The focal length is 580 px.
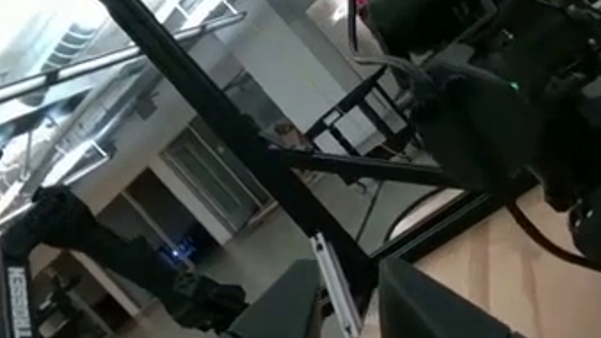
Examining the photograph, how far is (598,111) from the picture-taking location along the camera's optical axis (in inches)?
14.39

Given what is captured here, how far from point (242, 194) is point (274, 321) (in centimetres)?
510.2

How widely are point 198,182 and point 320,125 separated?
3.978 feet

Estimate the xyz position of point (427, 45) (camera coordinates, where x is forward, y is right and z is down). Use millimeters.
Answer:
(383, 83, -81)

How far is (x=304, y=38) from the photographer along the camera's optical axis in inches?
203.06

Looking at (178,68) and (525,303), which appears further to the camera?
(178,68)

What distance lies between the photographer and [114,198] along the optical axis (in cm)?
519.3

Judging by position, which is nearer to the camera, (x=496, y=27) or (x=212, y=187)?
(x=496, y=27)

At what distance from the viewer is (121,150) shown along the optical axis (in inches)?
202.66

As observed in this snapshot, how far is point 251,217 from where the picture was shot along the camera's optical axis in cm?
521.2

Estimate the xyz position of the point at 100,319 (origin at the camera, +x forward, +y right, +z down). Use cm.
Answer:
(477.0, -168.6, 126.5)

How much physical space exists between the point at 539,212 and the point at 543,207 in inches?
0.48

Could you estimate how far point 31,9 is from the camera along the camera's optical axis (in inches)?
154.58

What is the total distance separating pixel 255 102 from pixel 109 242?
4.450m

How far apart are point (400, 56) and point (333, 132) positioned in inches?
188.48

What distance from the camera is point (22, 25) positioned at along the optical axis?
156.87 inches

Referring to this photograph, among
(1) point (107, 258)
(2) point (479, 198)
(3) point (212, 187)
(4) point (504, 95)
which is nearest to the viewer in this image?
(4) point (504, 95)

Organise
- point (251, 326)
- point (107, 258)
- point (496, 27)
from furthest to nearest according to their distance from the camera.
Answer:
point (107, 258) → point (496, 27) → point (251, 326)

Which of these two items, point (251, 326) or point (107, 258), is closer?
point (251, 326)

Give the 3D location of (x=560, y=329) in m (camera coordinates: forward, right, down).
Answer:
(0.430, 0.195, 0.121)

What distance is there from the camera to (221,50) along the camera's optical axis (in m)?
5.239

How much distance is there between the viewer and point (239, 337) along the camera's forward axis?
2.80 inches

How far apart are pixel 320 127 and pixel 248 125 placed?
14.717 ft
